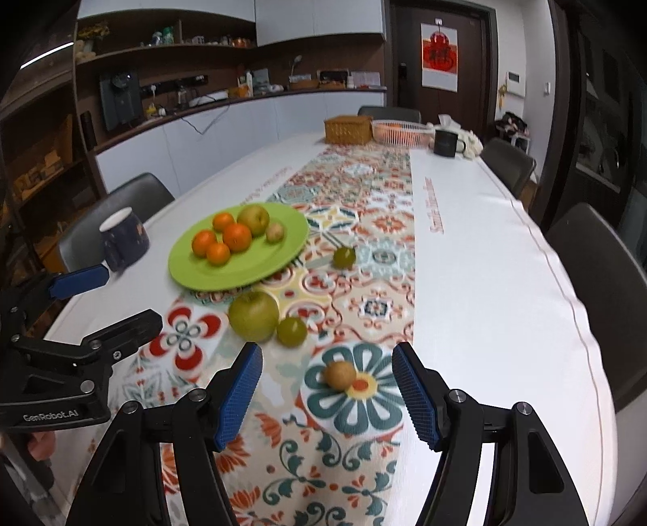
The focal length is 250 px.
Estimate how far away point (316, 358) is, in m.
0.224
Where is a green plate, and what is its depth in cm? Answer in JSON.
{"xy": [261, 260], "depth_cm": 32.6}
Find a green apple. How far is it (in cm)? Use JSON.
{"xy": [252, 313], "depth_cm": 21.4}
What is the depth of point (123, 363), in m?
0.211
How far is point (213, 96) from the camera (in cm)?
104.5
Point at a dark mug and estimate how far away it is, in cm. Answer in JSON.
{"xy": [124, 238], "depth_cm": 32.4}
